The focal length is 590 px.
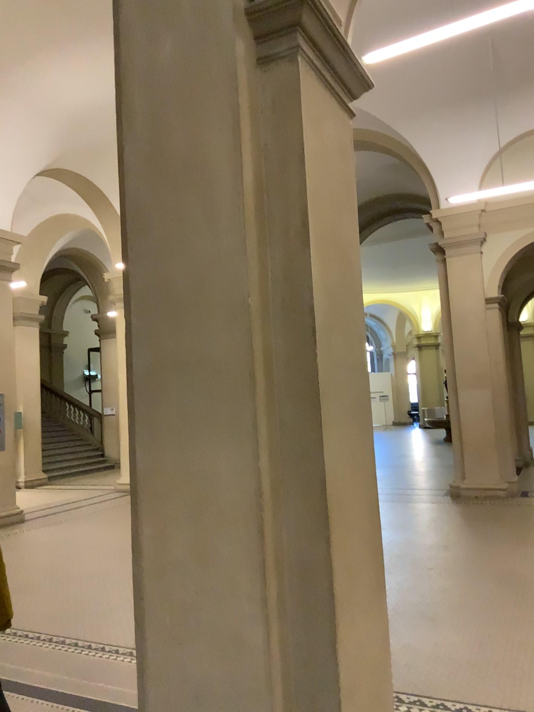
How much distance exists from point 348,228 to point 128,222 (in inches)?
36.4

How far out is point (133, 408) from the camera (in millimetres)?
2334

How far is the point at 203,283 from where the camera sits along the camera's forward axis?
7.22 feet

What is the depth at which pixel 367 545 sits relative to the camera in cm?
247

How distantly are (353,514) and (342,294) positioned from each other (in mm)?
912

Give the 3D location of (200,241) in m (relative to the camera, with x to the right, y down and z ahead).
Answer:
(-0.25, -0.40, 2.22)

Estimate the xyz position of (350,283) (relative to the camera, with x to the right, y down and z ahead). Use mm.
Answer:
(371, -283, 2588)

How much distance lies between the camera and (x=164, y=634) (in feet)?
7.18

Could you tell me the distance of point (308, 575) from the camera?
7.04 ft

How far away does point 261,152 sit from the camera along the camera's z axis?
91.0 inches

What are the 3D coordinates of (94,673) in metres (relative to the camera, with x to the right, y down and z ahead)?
(-1.08, 2.05, 3.72)

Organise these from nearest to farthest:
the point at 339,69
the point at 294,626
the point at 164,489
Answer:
the point at 294,626 < the point at 164,489 < the point at 339,69

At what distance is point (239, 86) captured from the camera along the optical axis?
2193mm

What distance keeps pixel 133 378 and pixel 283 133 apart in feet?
3.71

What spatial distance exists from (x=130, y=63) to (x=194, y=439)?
1548 millimetres

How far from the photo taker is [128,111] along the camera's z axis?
94.4 inches

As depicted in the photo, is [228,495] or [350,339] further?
[350,339]

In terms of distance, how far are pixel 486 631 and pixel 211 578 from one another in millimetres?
2755

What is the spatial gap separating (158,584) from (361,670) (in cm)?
89

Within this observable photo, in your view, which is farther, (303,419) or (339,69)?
(339,69)

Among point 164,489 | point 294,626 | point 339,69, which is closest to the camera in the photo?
point 294,626

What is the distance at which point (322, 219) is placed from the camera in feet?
7.60
